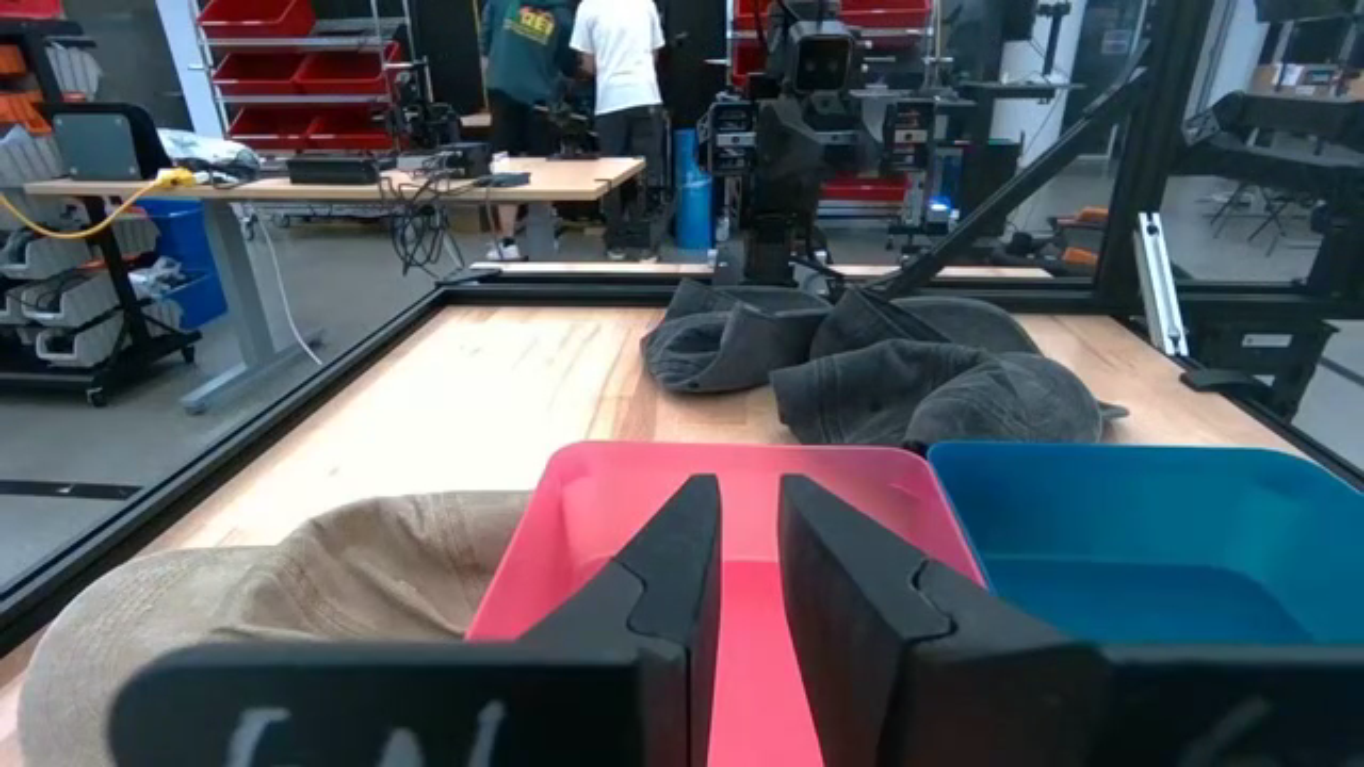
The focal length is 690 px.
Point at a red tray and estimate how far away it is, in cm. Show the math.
Position in the image: (252, 73)
Endpoints: (214, 74), (293, 74)
Apparent size = 293 - 214 = 79 px
Actual size: about 54.9 cm
Distance = focal length * actual size / apparent size = 690 * 54.9 / 79 = 479.5 cm
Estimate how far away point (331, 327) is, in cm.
325.2
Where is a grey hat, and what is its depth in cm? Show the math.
Position in the image: (736, 331)
Endpoints: (649, 334), (808, 344)
Apparent size = sqrt((808 - 649)^2 + (344 - 334)^2) = 159 px
Actual size: about 14.0 cm
Distance = focal length * actual size / apparent size = 690 * 14.0 / 159 = 60.8 cm
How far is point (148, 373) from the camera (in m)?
3.32
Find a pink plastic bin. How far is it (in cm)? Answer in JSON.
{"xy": [608, 482], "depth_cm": 36.5}
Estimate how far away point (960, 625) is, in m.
0.06
